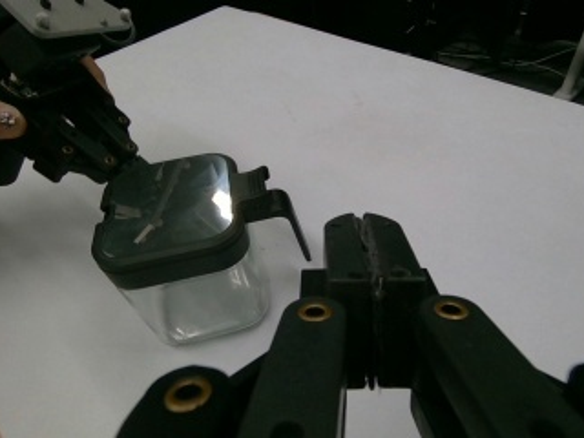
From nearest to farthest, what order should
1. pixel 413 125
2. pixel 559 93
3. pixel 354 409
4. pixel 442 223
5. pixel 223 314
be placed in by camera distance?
pixel 354 409
pixel 223 314
pixel 442 223
pixel 413 125
pixel 559 93

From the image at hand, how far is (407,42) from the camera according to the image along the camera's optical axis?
1649 mm

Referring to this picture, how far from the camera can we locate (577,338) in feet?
0.722

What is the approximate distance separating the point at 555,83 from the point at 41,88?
6.044 ft

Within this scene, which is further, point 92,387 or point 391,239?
point 92,387

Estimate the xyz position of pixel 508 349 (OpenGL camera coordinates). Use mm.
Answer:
(33, -20, -57)

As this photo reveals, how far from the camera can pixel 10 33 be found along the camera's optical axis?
209 millimetres

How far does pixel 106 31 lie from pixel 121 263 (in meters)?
0.133

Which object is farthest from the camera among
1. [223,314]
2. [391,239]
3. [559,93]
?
[559,93]

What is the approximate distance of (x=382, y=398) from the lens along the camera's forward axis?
0.214 m

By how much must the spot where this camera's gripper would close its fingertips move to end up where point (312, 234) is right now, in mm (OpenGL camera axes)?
(-2, -5, -188)

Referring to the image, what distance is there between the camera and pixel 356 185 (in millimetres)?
329

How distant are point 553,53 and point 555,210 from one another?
1786 millimetres

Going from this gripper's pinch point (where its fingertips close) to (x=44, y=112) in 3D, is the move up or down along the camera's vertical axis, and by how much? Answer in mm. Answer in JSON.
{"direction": "up", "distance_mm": 68}

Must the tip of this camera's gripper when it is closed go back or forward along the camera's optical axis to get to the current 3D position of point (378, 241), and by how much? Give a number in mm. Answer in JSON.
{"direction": "back", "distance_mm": 19}

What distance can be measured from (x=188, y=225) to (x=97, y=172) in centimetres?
8.6

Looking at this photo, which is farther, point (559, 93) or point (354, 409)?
point (559, 93)

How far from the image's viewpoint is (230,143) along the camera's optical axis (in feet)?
1.284

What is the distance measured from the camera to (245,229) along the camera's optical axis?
0.676 ft

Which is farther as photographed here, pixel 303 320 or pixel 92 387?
pixel 92 387

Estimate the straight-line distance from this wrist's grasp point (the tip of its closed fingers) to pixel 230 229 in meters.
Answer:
0.100

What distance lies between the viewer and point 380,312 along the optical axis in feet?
0.250

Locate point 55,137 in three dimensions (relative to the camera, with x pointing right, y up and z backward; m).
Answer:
(-0.135, 0.047, -0.240)

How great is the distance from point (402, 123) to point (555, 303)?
21.5 centimetres

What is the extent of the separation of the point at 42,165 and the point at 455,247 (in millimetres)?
274

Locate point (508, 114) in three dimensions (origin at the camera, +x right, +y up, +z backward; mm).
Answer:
(213, 104, -373)

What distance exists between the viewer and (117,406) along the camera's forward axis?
23.2 centimetres
